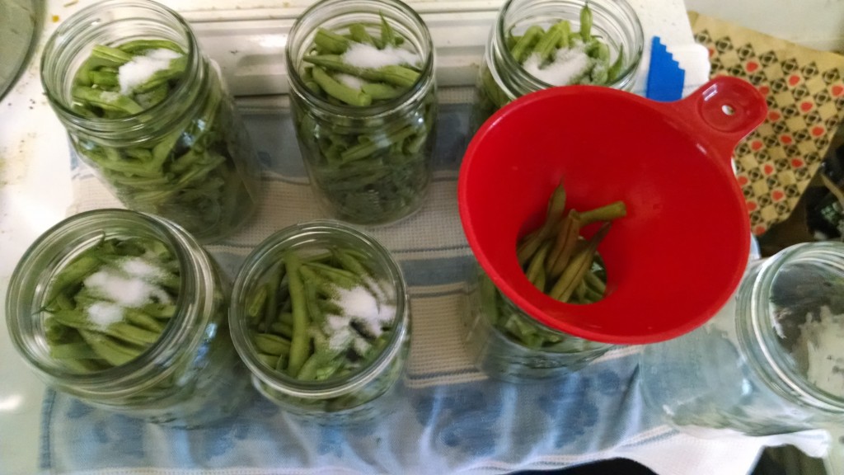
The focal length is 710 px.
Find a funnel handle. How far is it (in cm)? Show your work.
Location: (722, 113)
Edge pixels: (678, 117), (767, 106)
Size in pixels = √((767 − 678)² + (117 − 106)²) = 90 px
True size ≈ 4.1 cm
Distance from the camera = focal length × true size / size in pixels = 710 × 4.1 / 90 = 32.3 cm
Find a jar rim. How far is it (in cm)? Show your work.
Location: (69, 248)
Edge pixels: (10, 280), (208, 317)
Size in pixels = √((208 − 10)² + (317 − 280)²) = 201 px
True size ≈ 8.8 cm
Distance from the camera = focal length × true size / size in pixels = 710 × 8.8 / 201 = 31.1 cm
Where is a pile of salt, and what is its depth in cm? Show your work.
Location: (143, 68)
Edge pixels: (119, 82), (174, 51)
Size in pixels = √((174 − 119)² + (82 − 51)²) = 63 px
True size ≈ 3.2 cm
Distance from the camera = focal length × true size / size in pixels = 710 × 3.2 / 63 = 36.1 cm
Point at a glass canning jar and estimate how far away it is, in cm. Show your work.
Location: (128, 319)
Edge pixels: (30, 248), (241, 401)
Size in pixels = √((241 − 30)² + (401 − 248)²) = 261 px
True size ≈ 11.6 cm
Distance from the camera = focal length × true size / size in pixels = 710 × 11.6 / 261 = 31.6 cm
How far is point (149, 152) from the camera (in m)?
0.34
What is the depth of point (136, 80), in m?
0.35
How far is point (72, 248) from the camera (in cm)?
32.7
